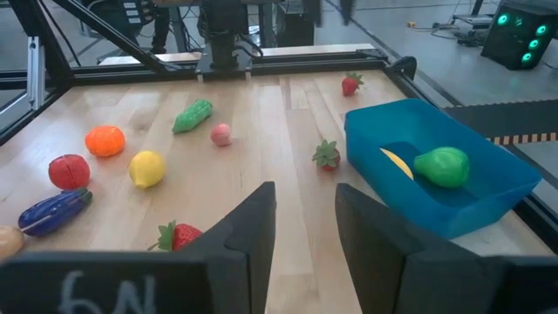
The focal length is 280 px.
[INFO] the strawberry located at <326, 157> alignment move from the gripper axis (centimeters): 5.4 right / 8.0 down
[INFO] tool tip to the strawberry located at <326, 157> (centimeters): 27.8
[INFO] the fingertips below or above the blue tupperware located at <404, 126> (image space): below
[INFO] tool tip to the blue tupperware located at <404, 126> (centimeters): 36.6
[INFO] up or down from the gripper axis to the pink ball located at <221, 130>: down
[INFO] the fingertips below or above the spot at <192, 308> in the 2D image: above
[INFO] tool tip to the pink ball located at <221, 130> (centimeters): 34.1
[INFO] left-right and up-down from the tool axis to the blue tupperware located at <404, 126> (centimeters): 17.7 right / 5.2 down
